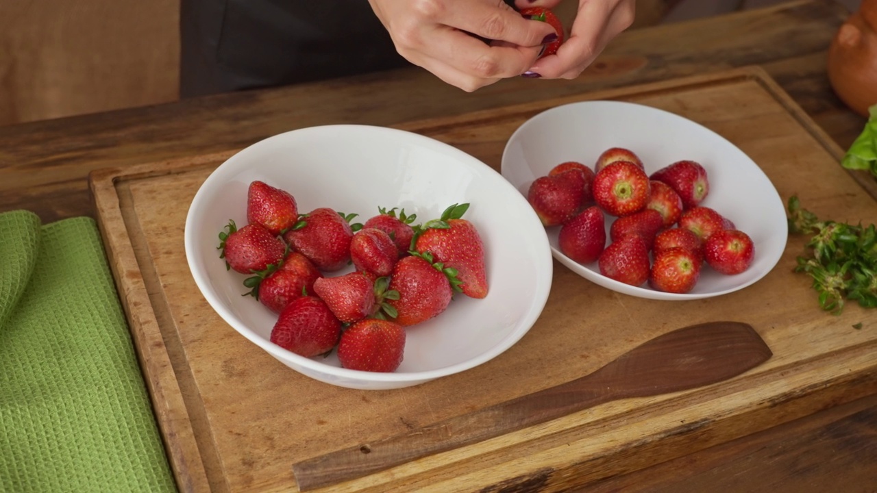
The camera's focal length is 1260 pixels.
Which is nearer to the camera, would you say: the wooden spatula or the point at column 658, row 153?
The wooden spatula

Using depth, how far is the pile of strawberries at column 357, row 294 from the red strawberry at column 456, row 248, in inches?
Roughly 2.8 inches

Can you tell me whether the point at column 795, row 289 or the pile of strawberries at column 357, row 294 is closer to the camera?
The pile of strawberries at column 357, row 294

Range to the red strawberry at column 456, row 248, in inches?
Roughly 28.2 inches

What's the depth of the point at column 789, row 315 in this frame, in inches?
Roughly 30.6 inches

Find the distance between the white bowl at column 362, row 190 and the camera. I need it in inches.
Roughly 30.6 inches

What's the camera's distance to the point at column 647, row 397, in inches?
Roughly 28.2 inches

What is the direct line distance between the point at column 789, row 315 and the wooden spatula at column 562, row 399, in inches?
Roughly 6.6 inches

